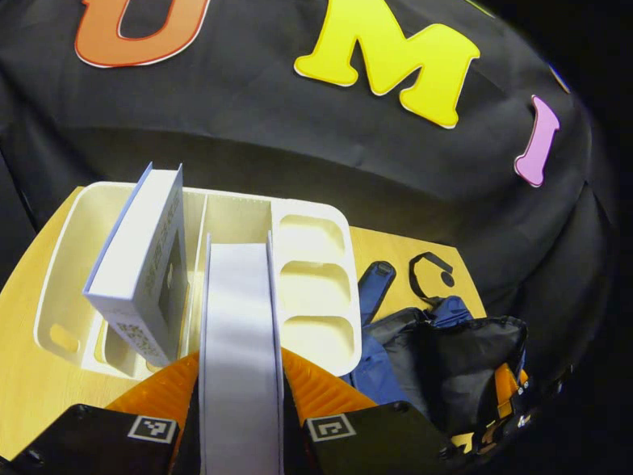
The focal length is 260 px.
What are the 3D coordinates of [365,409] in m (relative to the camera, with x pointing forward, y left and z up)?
(0.070, -0.023, -0.067)

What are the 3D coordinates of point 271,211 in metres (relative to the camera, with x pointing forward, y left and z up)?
(0.309, 0.054, 0.037)

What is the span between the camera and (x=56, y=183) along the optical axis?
0.376 meters

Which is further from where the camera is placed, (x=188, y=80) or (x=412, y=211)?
(x=412, y=211)

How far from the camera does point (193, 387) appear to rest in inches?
3.29

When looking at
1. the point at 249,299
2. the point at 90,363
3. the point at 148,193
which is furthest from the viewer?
the point at 90,363

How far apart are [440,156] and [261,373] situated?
574 mm

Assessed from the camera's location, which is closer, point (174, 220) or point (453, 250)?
point (174, 220)

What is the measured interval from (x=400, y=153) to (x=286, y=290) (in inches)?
15.96

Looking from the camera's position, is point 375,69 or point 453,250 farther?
point 453,250

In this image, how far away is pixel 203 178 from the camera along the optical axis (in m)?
0.470

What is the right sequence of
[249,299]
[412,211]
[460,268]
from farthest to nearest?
[460,268]
[412,211]
[249,299]

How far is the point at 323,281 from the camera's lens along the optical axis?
0.301 meters

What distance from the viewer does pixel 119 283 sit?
0.105m

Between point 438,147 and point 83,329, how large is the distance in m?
0.736

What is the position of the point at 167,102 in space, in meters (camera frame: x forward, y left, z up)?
(0.342, 0.243, 0.284)

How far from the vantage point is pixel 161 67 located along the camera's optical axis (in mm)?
289

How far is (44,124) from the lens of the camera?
0.834 ft

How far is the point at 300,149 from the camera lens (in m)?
0.461

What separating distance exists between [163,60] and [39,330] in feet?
1.631

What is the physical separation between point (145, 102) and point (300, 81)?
28.4 centimetres

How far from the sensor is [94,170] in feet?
1.279

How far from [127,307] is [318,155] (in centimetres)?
44.5
